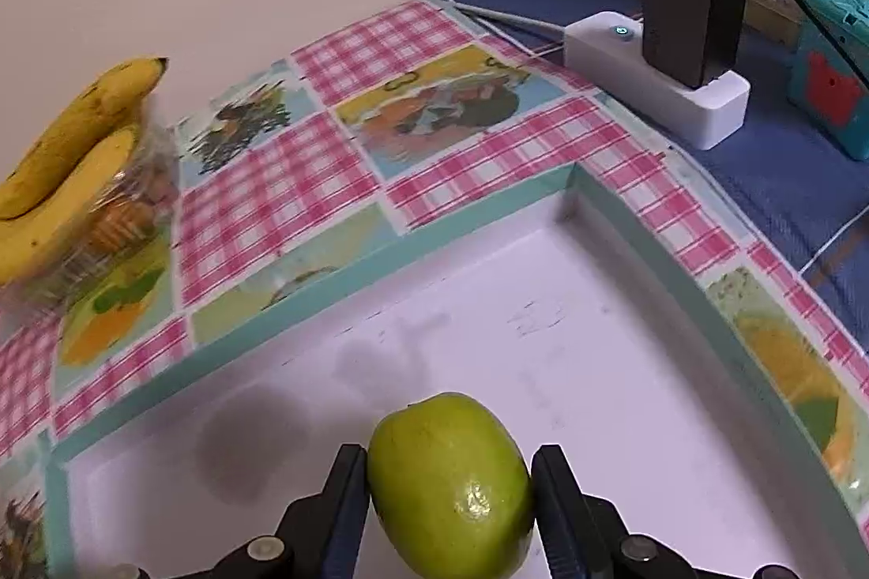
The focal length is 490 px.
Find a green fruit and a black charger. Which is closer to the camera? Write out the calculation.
Green fruit: at (453, 488), depth: about 10.1 cm
Black charger: at (678, 52), depth: about 19.4 cm
Comparison: 10.1 < 19.4
Answer: green fruit
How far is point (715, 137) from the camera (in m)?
0.211
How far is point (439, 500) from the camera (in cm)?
10.1
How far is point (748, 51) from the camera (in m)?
0.253
